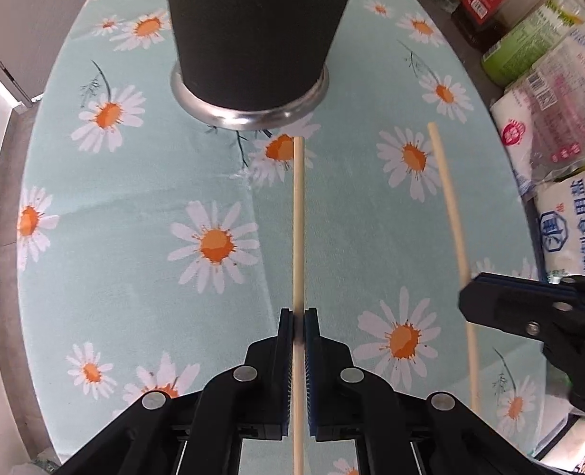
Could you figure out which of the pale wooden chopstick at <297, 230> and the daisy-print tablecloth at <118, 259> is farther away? Probably the daisy-print tablecloth.
